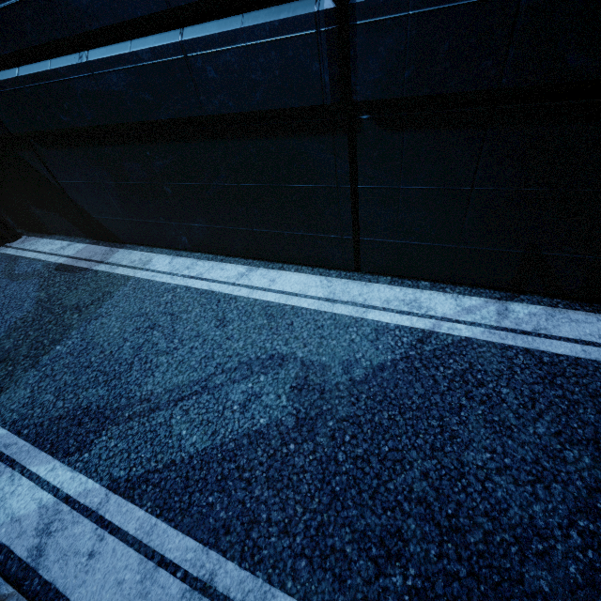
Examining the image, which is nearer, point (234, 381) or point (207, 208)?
point (234, 381)

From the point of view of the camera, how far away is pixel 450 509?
8.00ft

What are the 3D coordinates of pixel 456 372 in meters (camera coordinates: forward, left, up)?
(3.26, -1.70, -0.78)

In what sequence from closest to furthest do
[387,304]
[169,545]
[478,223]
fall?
[169,545]
[478,223]
[387,304]

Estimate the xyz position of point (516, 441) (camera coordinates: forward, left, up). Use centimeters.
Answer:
(271, -194, -127)

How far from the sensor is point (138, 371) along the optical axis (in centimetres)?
400

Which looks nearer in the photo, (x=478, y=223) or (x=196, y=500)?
(x=196, y=500)

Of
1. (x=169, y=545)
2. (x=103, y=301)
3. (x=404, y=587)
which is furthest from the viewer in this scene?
(x=103, y=301)

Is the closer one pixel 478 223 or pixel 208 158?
pixel 478 223

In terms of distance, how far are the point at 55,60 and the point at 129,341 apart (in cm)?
380

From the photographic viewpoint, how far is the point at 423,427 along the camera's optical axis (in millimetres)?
2918

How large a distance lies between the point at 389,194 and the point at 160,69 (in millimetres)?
2971

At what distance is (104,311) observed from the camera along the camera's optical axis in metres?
5.04

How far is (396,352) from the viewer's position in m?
3.56

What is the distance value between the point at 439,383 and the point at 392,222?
2.01 m

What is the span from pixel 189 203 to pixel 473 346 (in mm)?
4654

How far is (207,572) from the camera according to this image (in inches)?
94.7

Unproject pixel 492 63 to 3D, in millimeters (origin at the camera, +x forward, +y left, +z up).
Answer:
(2352, -1503, 1856)

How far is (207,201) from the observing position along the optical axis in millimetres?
4805

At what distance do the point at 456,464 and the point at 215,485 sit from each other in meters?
2.22

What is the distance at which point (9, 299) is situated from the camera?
19.0ft

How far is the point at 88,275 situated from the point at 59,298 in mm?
654

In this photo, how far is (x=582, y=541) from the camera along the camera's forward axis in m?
2.19
